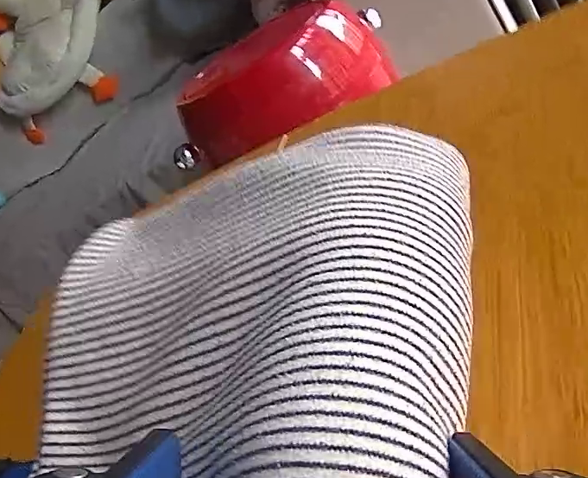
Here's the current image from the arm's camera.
| estimated depth of the surface at (248, 111) | 0.693 metres. |
| foreground pick, the surface at (445, 15) vs the surface at (94, 103) | The surface at (445, 15). |
| depth at the surface at (24, 245) | 1.383 metres. |
| the surface at (433, 99) camera range | 0.397 metres. |
